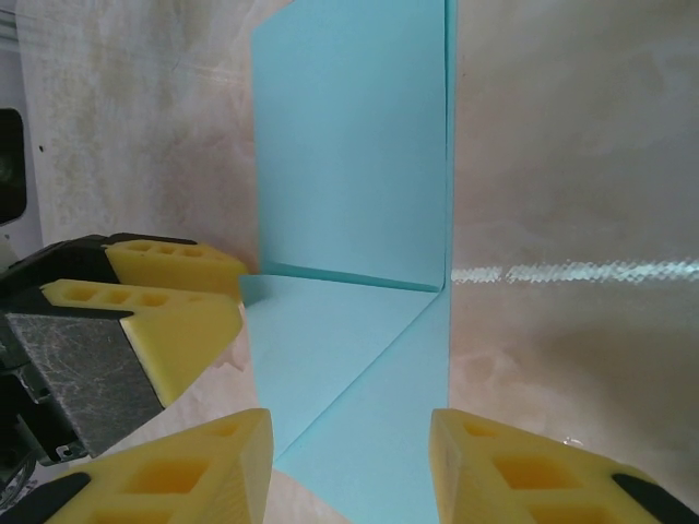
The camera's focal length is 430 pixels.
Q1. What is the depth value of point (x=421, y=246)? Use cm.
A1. 12.9 cm

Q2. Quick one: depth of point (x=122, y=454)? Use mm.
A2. 70 mm

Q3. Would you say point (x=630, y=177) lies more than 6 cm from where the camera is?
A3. yes

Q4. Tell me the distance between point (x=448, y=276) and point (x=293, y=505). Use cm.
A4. 13.6 cm

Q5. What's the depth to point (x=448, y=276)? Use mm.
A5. 124 mm

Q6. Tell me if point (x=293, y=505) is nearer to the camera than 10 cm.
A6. no

